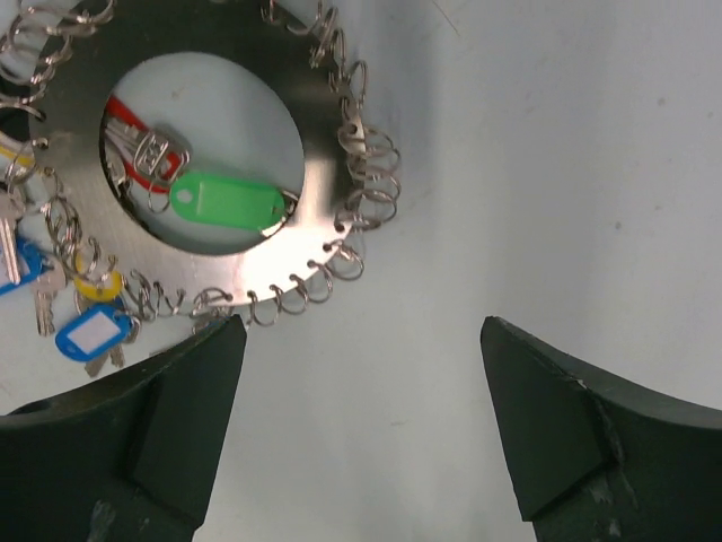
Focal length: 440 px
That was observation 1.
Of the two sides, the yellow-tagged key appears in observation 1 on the left.
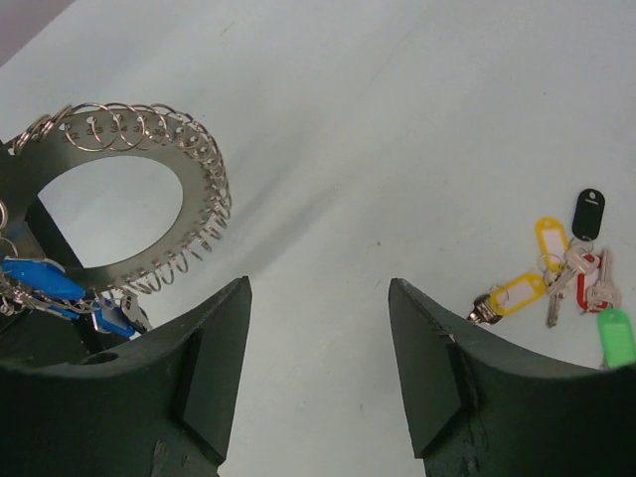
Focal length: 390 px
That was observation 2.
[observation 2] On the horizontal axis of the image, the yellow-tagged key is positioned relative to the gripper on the right.
